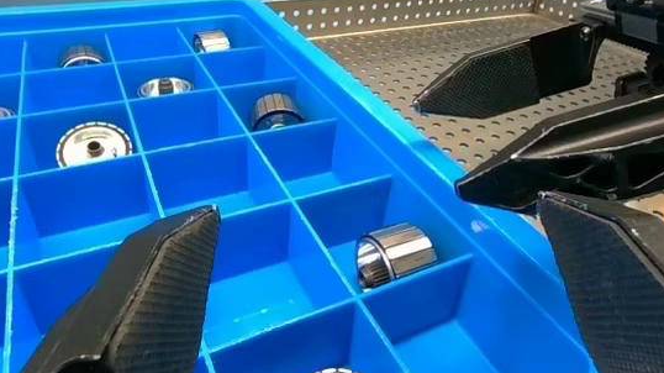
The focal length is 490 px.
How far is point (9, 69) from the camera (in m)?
0.315
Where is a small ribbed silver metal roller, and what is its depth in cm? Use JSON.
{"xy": [275, 109], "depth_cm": 27.9}
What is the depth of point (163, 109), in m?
0.275
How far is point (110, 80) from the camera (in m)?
0.292
